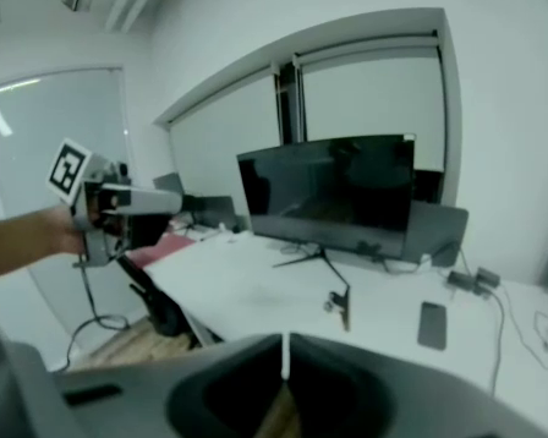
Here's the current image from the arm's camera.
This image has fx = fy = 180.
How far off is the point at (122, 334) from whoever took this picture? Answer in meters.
1.300 m.
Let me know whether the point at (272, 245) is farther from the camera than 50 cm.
Yep.
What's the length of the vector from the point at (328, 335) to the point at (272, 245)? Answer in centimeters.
59.6 cm.
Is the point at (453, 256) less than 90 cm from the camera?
Yep.
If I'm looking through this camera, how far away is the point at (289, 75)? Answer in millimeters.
968 mm.
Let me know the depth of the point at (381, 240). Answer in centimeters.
50.2 cm.
